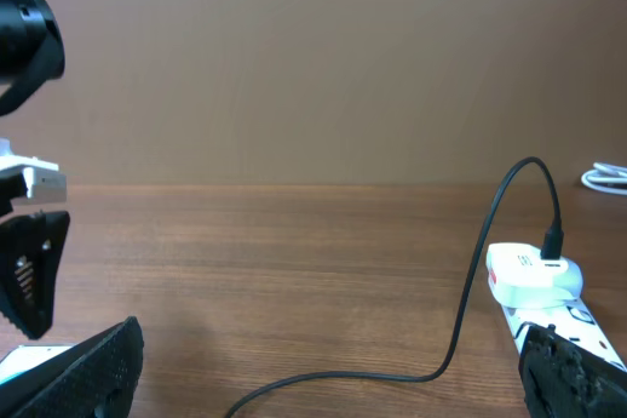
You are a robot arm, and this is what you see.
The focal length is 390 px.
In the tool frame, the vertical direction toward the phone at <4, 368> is down.
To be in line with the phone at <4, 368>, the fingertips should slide 27.4 cm to the left.
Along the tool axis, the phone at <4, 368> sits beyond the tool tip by 16.2 cm.
